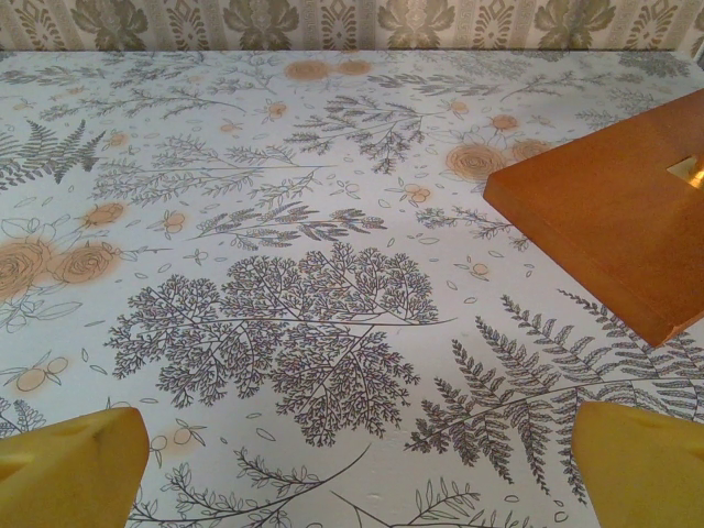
**Is it pixel x=63, y=30 or pixel x=475, y=437 that's closer to the camera?**
pixel x=475, y=437

**Is it the slab seen at x=616, y=209 or pixel x=640, y=298 that's closer to the camera?**
pixel x=640, y=298

**Is it pixel x=400, y=329 or pixel x=251, y=255 that's closer to the camera?**
pixel x=400, y=329

**What's the range from the camera to pixel x=78, y=344? Report lengths in cm. Number only.**
19.8

**Quick sanity check: pixel x=363, y=282 more than 50 cm out from the camera?**
nope

**Using depth, how far is the slab seen at x=616, y=209 from pixel x=363, y=282? Report lengths in cm. Number only.**
14.1

